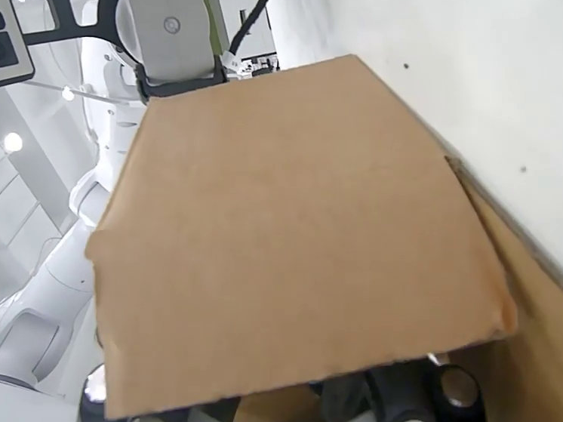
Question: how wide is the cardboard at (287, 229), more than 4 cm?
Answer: Yes.

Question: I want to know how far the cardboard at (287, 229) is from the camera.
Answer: 2.6 in.

